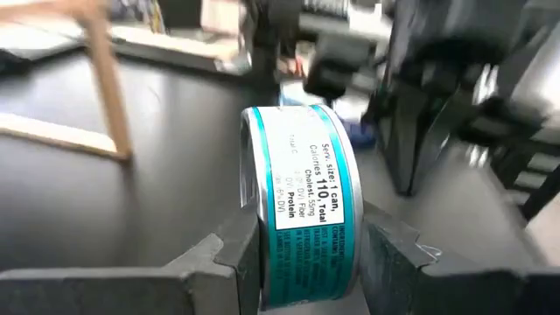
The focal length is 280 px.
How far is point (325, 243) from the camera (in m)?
0.085
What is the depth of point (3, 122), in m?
0.334
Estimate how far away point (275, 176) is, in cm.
8.6
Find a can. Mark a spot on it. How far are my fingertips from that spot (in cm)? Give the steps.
Where the fingertips would meet: pixel (308, 209), depth ~ 11.0 cm
Can: pixel (300, 178), depth ~ 8.7 cm
Forward = object depth - fingertip depth = 8.7 - 11.0 = -2.3 cm
Right of the fingertips ~ -0.5 cm
Down from the fingertips ~ -1.3 cm
Straight-line distance = sqrt(forward**2 + right**2 + down**2) = sqrt((-2.3)**2 + (-0.5)**2 + (-1.3)**2) = 2.7 cm
